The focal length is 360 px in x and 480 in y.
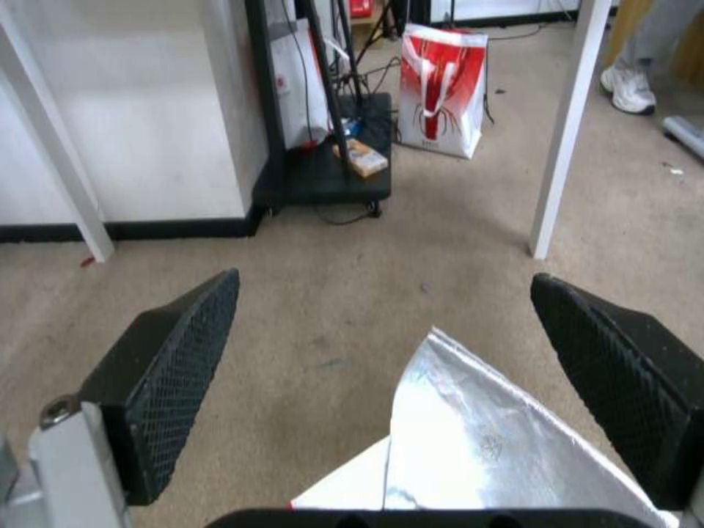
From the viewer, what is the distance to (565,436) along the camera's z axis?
0.277m

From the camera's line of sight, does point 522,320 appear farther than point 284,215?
No

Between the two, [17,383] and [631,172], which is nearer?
[17,383]

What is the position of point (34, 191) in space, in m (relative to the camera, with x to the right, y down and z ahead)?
(-0.928, -0.167, 1.032)

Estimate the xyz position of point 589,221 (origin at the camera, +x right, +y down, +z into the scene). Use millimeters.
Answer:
(650, -95, 963)

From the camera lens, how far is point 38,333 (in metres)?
0.856

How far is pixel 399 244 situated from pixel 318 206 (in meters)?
0.294

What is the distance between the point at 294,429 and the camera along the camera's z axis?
2.103 feet

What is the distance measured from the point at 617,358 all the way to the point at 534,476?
11.06 inches

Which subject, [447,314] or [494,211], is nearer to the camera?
[447,314]

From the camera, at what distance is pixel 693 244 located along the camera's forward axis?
2.823 feet

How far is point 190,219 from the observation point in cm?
103.3

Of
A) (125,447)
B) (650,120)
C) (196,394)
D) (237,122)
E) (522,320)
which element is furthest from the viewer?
(650,120)

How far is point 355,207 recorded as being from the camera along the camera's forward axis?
109.4 cm

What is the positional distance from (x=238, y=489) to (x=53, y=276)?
821 millimetres

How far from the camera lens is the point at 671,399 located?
7.1cm

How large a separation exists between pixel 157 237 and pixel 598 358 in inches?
46.37

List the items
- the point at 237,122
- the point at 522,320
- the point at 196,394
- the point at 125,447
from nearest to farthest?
the point at 125,447, the point at 196,394, the point at 522,320, the point at 237,122

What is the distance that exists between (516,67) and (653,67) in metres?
0.630

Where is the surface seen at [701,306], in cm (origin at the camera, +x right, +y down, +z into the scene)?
(72.6, 6.0, 73.1)

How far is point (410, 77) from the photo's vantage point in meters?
1.220

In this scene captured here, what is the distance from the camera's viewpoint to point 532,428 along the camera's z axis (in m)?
0.299

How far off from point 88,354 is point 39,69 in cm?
53.9
